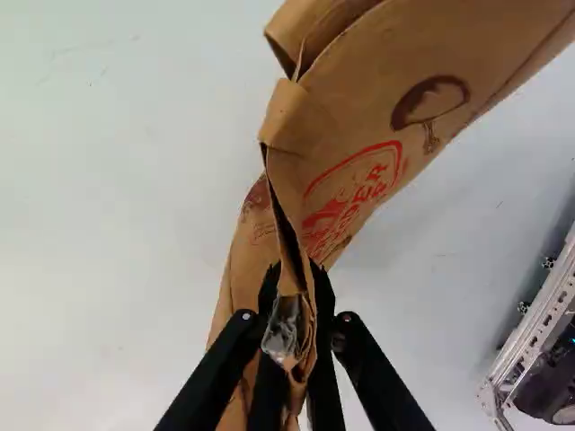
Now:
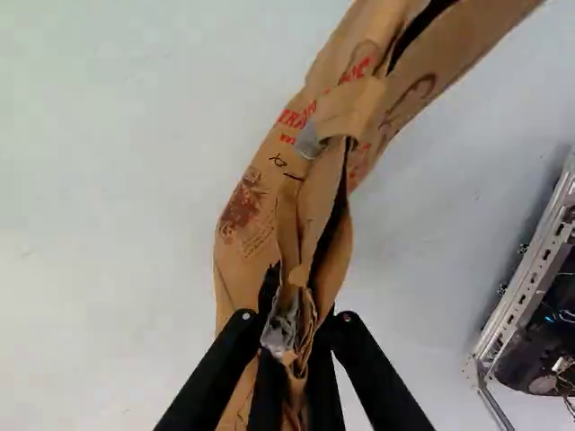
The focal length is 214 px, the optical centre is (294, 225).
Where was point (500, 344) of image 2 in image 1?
[521, 368]
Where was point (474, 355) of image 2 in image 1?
[491, 379]
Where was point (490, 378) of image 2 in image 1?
[509, 405]
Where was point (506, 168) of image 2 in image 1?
[532, 171]
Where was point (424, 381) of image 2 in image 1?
[433, 403]
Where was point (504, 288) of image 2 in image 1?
[526, 306]
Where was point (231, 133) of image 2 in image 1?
[213, 130]
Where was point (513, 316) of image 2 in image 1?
[537, 338]
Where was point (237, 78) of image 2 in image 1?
[219, 65]
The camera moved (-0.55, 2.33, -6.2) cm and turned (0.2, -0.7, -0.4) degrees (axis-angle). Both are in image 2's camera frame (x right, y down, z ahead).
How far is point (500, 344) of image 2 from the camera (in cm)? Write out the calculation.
Same point in image 1: (521, 368)
Lens distortion: too large to triangulate
Estimated depth ≈ 44.5 cm
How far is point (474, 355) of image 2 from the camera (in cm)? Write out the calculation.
Same point in image 1: (491, 379)
Lens distortion: too large to triangulate
Estimated depth ≈ 48.8 cm
